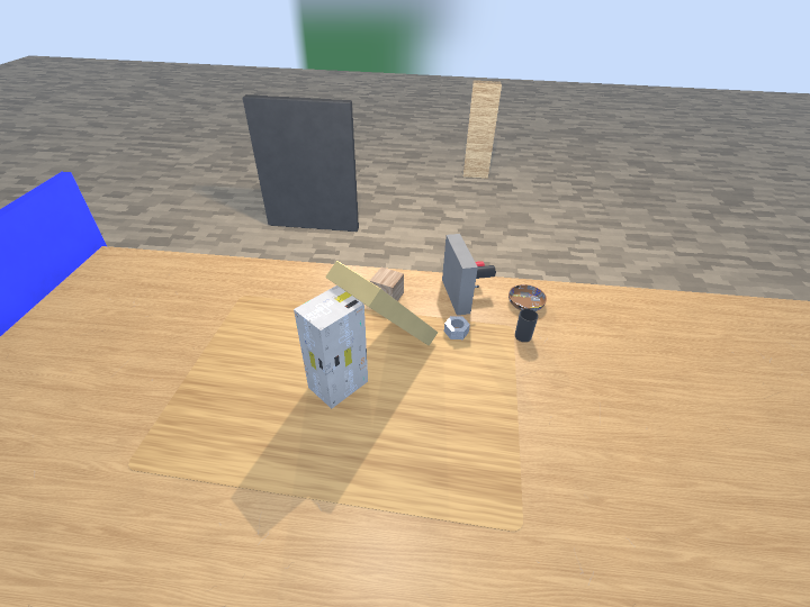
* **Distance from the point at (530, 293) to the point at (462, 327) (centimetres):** 18.8
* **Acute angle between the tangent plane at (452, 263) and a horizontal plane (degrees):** 89
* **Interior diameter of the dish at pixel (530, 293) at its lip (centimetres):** 6.8
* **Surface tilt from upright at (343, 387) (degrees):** 0
